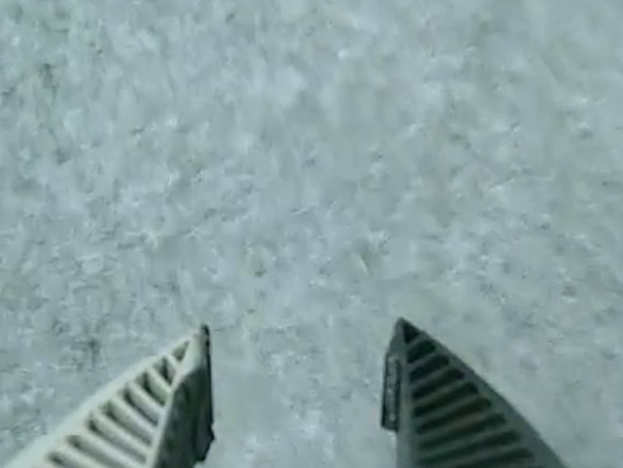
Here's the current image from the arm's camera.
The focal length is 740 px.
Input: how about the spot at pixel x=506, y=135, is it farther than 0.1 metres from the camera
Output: Yes.
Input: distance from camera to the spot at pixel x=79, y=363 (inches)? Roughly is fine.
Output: About 8 inches.
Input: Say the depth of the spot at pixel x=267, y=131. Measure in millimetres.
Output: About 233 millimetres.
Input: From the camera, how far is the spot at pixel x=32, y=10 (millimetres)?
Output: About 262 millimetres.
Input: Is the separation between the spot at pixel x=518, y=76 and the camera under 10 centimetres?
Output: No.
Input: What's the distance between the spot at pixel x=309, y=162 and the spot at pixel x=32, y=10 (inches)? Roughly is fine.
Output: About 5 inches.
